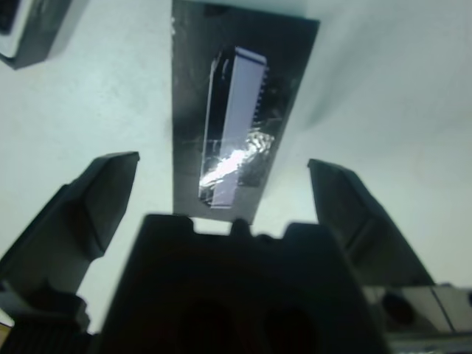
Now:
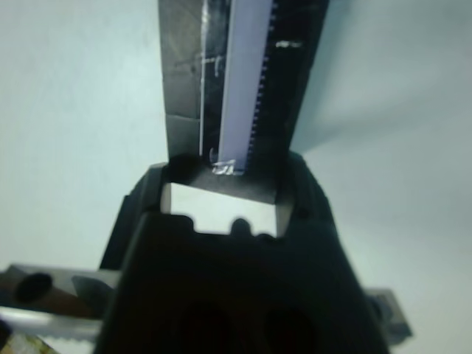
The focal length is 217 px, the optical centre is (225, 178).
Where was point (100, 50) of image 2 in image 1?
[82, 98]
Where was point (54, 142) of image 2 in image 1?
[60, 177]
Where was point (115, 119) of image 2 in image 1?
[108, 149]
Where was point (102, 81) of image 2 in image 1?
[90, 121]
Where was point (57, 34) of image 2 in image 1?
[41, 91]
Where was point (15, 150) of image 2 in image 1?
[26, 190]
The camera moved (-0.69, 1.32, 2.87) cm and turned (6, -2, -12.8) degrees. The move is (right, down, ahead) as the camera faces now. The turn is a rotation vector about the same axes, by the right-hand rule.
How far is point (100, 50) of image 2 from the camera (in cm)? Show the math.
Same point in image 1: (82, 98)
Lens distortion: small
With the camera's turn undone = (82, 98) rotated by (-6, 2, 12.8) degrees = (115, 97)
Parallax in y = 97 - 50 = 47 px
Pixels from centre = 97 - 178 = -81 px
Depth = (focal length * move down - pixels from centre * move ahead) / parallax = (217 * 1.32 - (-81) * 2.87) / 47 = (286.44 - (-232.47)) / 47 = 518.91 / 47 = 11.0 cm
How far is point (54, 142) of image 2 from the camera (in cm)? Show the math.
Same point in image 1: (60, 177)
Lens distortion: small
With the camera's turn undone = (60, 177) rotated by (-6, 2, 12.8) degrees = (74, 165)
Parallax in y = 165 - 142 = 23 px
Pixels from centre = 165 - 178 = -13 px
Depth = (focal length * move down - pixels from centre * move ahead) / parallax = (217 * 1.32 - (-13) * 2.87) / 23 = (286.44 - (-37.31)) / 23 = 323.75 / 23 = 14.1 cm
